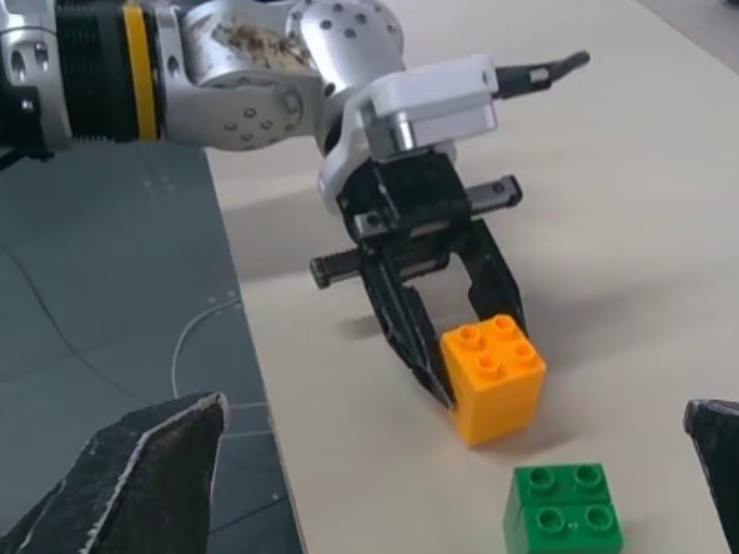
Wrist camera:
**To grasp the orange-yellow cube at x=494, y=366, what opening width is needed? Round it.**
3 cm or so.

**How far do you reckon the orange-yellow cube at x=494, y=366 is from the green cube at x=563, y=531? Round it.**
I get 7 cm.

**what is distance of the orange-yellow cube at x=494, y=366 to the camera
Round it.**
I'd say 27 cm.

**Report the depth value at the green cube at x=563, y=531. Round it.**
Depth: 23 cm.

